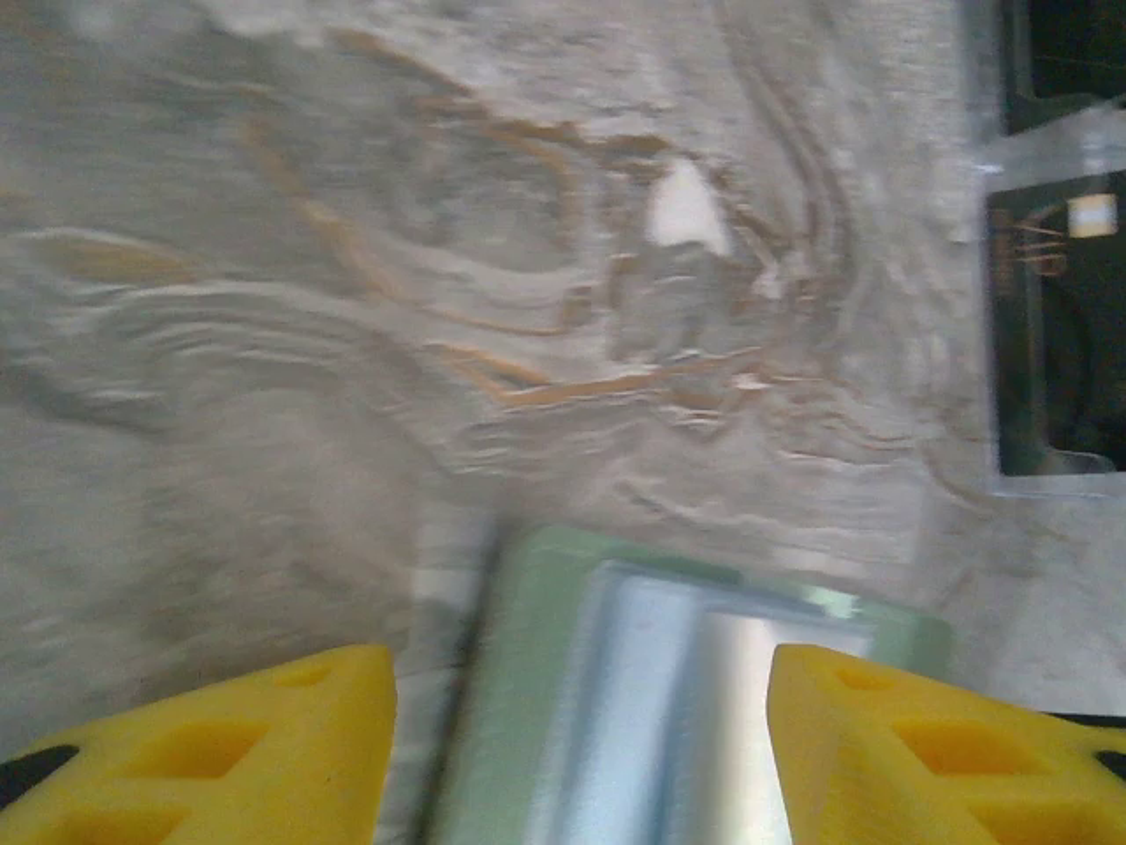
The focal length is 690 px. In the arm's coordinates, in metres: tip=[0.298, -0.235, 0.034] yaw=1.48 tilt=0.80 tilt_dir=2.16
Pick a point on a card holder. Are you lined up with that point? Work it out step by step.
Card holder: at (528, 705)
Where the gripper would land if lowered vertically: (501, 647)
Gap right in the image ≈ 0.005 m
Gap up in the image ≈ -0.011 m
Image right, in the arm's axes = (cos(yaw), sin(yaw)) = (cos(1.48), sin(1.48)) = (0.091, 0.996)
Image up, in the arm's axes = (-sin(yaw), cos(yaw)) = (-0.996, 0.091)
Move = gap right × image right + gap up × image up = 0.005 × (0.091, 0.996) + (-0.011) × (-0.996, 0.091) = (0.011, 0.004) m
Goal = tip + move = (0.298, -0.235) + (0.011, 0.004) = (0.309, -0.231) m
Distance to move = √(0.011² + 0.004²) = 0.012 m
Lined up (within 0.02 m)? 0.012 < 0.02, so yes
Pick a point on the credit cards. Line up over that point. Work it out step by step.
Credit cards: at (1056, 352)
Where the gripper would land if lowered vertically: (501, 647)
Gap right in the image ≈ 0.176 m
Gap up in the image ≈ 0.057 m
Image right, in the arm's axes = (cos(yaw), sin(yaw)) = (cos(1.48), sin(1.48)) = (0.091, 0.996)
Image up, in the arm's axes = (-sin(yaw), cos(yaw)) = (-0.996, 0.091)
Move = gap right × image right + gap up × image up = 0.176 × (0.091, 0.996) + 0.057 × (-0.996, 0.091) = (-0.041, 0.180) m
Goal = tip + move = (0.298, -0.235) + (-0.041, 0.180) = (0.257, -0.055) m
Distance to move = √((-0.041)² + 0.180²) = 0.185 m
Already lined up (within 0.02 m)? 0.185 ≥ 0.02, so no
